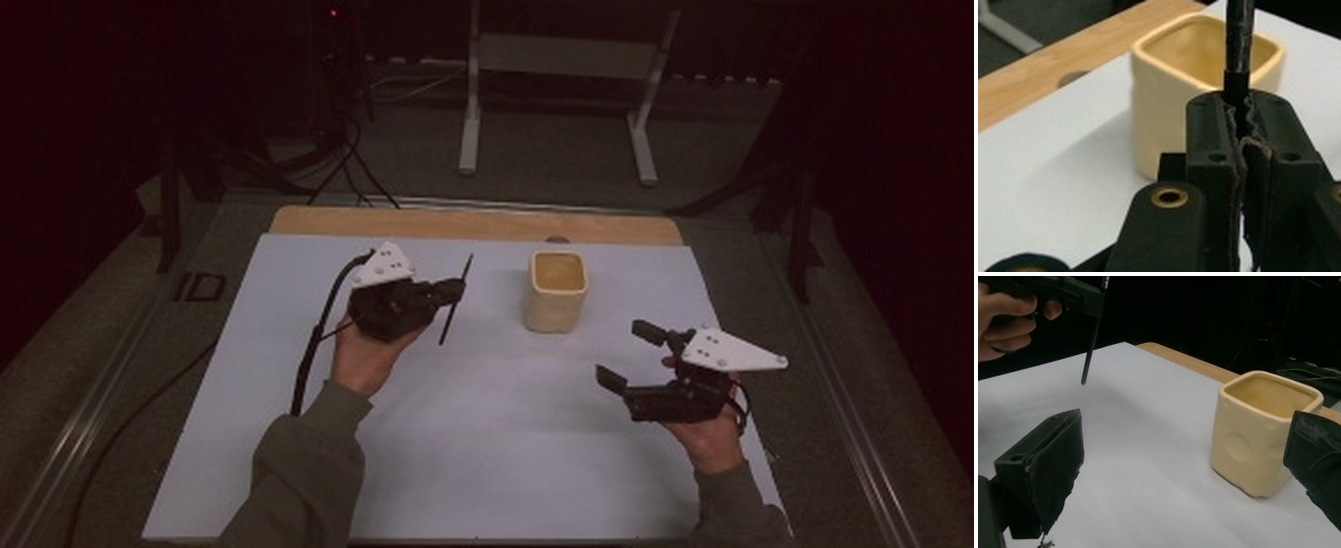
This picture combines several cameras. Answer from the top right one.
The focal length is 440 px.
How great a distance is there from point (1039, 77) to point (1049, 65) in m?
0.024

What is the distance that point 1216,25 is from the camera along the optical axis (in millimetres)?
316

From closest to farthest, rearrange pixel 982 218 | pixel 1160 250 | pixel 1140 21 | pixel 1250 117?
pixel 1160 250
pixel 1250 117
pixel 982 218
pixel 1140 21

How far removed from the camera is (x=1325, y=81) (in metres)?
0.451

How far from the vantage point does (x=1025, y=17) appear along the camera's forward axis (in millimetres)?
1808

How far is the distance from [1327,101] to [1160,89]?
0.740 feet

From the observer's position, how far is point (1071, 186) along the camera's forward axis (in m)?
0.338

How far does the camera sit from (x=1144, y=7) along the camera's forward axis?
608mm

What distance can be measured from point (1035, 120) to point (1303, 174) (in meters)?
0.347

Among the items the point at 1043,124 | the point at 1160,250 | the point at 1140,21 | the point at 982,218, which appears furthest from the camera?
the point at 1140,21

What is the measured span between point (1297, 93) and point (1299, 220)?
1.235 feet

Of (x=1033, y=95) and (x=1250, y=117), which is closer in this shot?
(x=1250, y=117)

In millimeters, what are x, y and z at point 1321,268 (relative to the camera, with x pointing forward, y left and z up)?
(75, -28, -23)

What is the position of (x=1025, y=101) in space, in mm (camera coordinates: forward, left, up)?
(447, 132, 35)

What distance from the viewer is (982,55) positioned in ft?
5.320

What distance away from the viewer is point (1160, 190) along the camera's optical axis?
0.251ft

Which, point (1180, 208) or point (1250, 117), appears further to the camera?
point (1250, 117)

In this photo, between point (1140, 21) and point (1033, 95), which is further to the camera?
point (1140, 21)

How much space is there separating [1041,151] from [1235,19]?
0.298m

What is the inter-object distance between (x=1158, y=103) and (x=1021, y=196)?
0.426ft

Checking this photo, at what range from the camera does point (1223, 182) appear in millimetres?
78

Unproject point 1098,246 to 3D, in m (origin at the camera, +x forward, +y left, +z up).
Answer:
(0.300, 0.040, -0.074)

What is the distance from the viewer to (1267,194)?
3.12 inches
